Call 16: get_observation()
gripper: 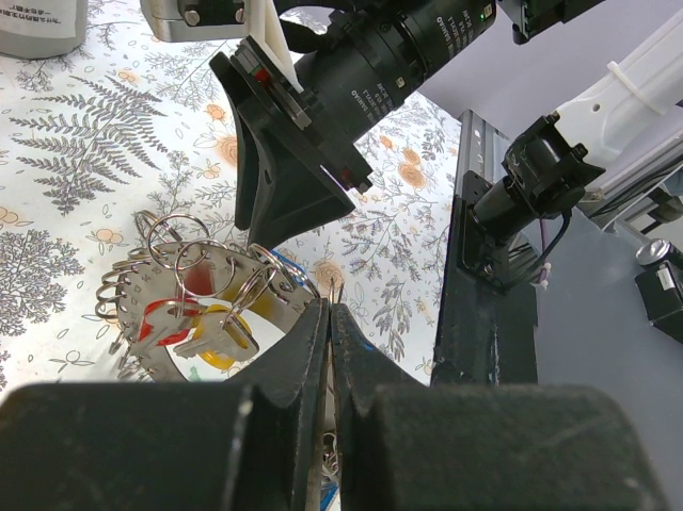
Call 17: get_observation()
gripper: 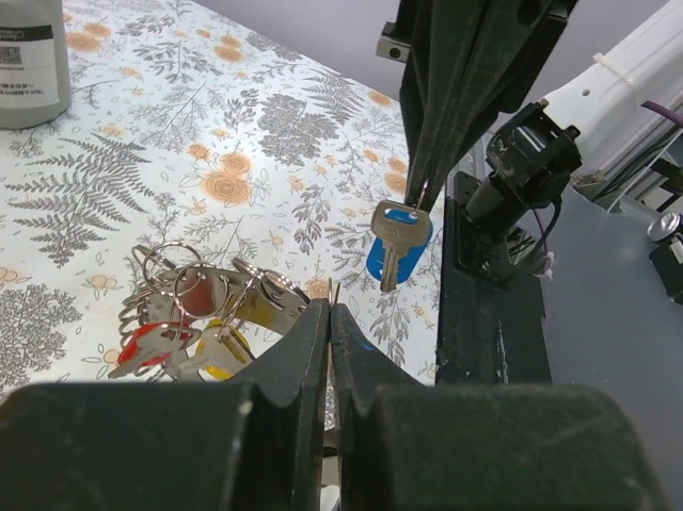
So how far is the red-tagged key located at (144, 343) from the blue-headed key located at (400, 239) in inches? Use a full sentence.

A straight line from the red-tagged key located at (144, 343) to the blue-headed key located at (400, 239) would be 4.4 inches long.

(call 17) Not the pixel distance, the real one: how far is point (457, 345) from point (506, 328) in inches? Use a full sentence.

Measured point to point, point (457, 345) and point (506, 328) are 2.9 inches apart.

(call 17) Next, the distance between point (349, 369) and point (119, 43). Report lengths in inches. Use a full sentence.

The distance separating point (349, 369) and point (119, 43) is roughly 22.3 inches.

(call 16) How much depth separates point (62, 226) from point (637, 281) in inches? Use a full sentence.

The camera's distance to point (637, 281) is greater than its distance to point (62, 226) by 16.0 inches.

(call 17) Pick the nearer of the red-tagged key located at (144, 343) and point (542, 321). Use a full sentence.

Looking at the red-tagged key located at (144, 343) and point (542, 321), what sits nearer the lens is the red-tagged key located at (144, 343).

